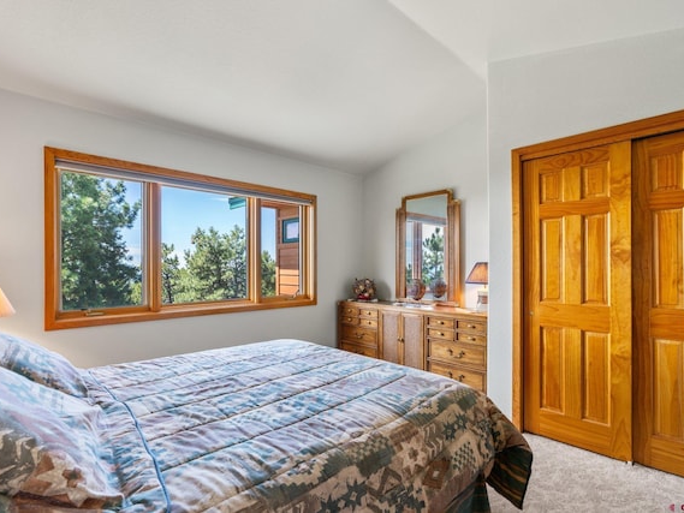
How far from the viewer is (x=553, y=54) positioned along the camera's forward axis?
262 centimetres

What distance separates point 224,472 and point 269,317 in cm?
296

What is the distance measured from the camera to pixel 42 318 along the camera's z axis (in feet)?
8.27

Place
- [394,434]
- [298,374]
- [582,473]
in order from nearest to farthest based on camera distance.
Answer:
[394,434]
[298,374]
[582,473]

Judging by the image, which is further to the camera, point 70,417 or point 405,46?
point 405,46

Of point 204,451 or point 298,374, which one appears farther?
point 298,374

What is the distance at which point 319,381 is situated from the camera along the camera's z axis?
1.74 meters

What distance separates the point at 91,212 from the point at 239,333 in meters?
1.66

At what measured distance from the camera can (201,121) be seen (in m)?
3.14

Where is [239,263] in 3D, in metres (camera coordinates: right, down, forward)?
(-1.06, 0.07, 3.84)

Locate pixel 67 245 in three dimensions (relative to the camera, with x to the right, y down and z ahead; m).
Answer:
(-2.07, -0.08, 2.74)

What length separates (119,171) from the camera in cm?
288

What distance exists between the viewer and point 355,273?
481 centimetres

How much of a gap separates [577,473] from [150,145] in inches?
148

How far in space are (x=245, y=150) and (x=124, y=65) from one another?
1417 mm

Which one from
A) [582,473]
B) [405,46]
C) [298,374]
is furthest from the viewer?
[405,46]

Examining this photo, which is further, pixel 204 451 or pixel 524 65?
pixel 524 65

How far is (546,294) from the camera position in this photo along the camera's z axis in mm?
2686

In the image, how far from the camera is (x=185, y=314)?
3.25 meters

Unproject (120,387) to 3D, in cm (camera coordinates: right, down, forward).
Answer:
(-98, 58, 161)

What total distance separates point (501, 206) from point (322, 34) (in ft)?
5.82

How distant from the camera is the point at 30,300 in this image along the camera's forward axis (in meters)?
2.48

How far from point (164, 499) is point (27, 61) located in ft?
8.82
